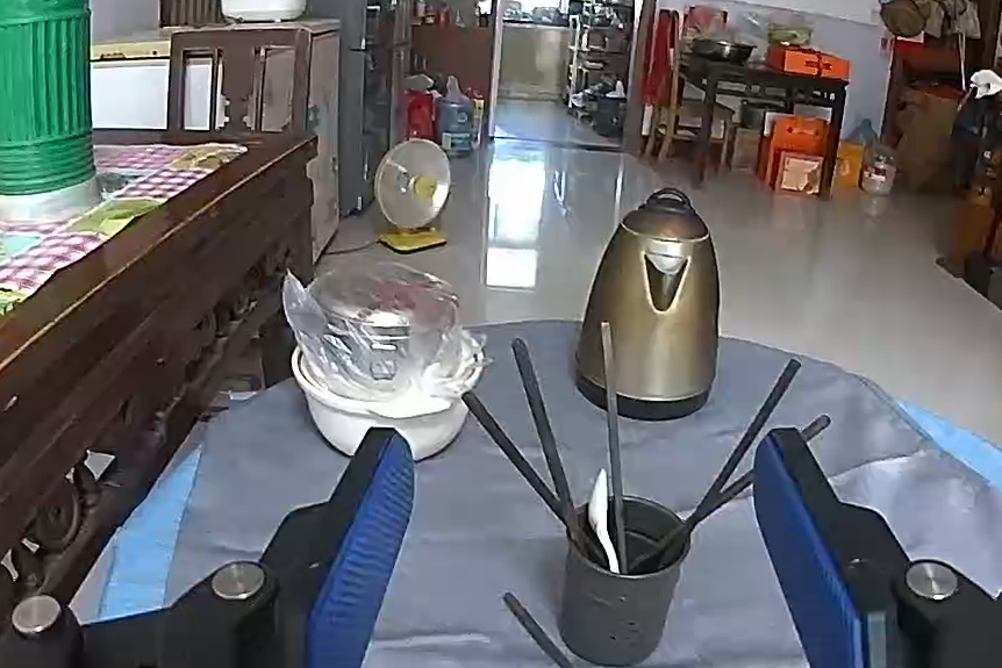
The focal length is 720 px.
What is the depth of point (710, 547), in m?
0.553
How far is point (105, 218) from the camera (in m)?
0.574
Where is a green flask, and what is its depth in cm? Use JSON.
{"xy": [33, 44], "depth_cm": 49.7}
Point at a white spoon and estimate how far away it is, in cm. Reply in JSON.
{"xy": [600, 517], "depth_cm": 44.4}
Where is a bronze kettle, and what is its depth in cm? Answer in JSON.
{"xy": [657, 306], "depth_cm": 70.1}
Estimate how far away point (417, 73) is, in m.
4.426
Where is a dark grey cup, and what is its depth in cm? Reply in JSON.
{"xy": [622, 584], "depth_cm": 40.2}
